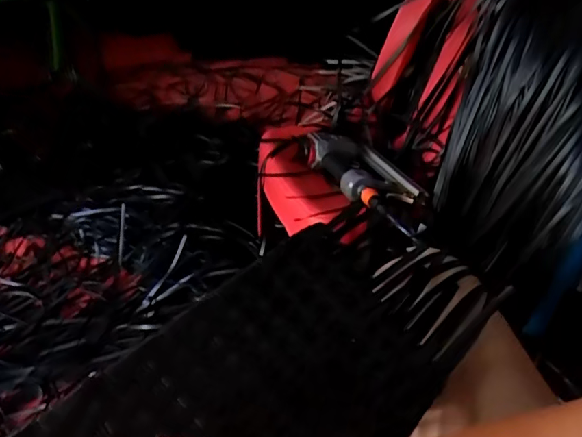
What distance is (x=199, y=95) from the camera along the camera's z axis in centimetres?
192.9

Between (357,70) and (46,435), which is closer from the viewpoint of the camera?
(46,435)

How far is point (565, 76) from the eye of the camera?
69.7cm

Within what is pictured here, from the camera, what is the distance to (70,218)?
1.27m

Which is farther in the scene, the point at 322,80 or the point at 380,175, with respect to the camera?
the point at 322,80

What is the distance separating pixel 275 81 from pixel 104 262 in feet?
3.54

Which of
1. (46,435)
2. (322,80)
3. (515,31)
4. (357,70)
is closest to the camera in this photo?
(46,435)

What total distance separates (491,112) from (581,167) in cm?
14.9

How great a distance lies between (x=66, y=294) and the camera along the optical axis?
3.530ft

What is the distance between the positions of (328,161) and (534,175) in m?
0.35

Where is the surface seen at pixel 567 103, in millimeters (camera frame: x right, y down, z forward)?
(392, -162, 717)

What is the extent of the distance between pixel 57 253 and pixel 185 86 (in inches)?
36.73

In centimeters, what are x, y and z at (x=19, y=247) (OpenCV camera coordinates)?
(-64.5, 6.9, 120.4)

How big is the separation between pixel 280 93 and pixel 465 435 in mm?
1824

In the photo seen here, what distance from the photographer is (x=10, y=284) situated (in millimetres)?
1056

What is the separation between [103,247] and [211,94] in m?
0.94

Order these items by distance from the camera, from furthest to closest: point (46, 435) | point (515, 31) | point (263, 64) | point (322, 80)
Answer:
point (263, 64) > point (322, 80) > point (515, 31) > point (46, 435)

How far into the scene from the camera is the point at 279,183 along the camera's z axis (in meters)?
0.93

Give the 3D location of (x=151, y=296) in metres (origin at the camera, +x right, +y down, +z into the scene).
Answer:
(-0.293, 0.164, 1.066)

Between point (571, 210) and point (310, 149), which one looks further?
point (310, 149)

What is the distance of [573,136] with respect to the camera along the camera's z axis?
2.393ft

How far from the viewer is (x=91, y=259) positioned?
1.18 metres

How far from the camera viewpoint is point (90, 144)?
1349 mm
